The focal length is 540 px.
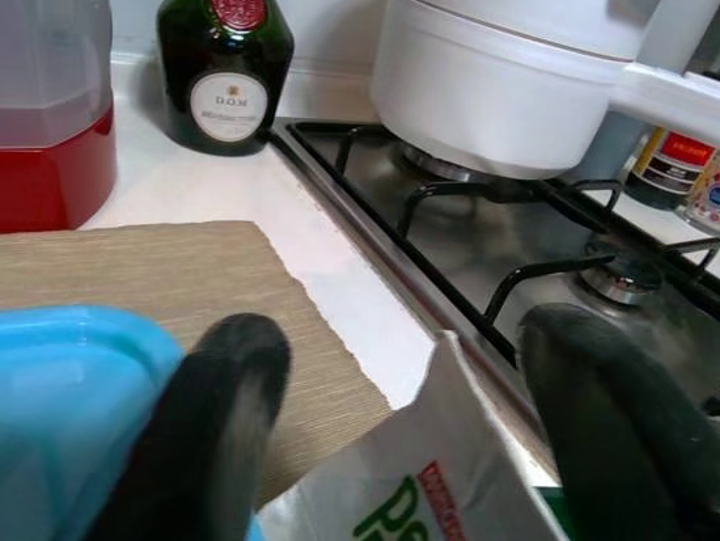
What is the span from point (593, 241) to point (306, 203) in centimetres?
21.0

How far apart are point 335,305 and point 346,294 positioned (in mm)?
15

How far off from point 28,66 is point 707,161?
608 millimetres

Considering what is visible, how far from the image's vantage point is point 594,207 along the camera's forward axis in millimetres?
508

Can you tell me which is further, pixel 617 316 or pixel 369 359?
pixel 617 316

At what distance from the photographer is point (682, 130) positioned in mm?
380

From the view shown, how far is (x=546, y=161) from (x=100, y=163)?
30.7cm

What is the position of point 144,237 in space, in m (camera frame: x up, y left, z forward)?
(0.019, 0.124, 0.303)

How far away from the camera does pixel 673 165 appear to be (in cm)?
56.7

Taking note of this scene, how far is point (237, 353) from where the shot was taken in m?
0.08

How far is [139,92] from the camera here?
0.46m

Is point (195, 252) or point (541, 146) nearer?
point (195, 252)

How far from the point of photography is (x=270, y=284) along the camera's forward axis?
29.8 centimetres

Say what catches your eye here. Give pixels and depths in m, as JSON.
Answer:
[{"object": "carton", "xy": [423, 522], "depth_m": 0.103}]

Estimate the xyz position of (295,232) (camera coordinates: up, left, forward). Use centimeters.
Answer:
(2.5, 4.4, 36.1)

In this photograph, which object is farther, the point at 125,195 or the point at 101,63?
the point at 125,195

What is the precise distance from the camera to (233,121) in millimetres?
409

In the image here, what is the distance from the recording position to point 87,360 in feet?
0.41
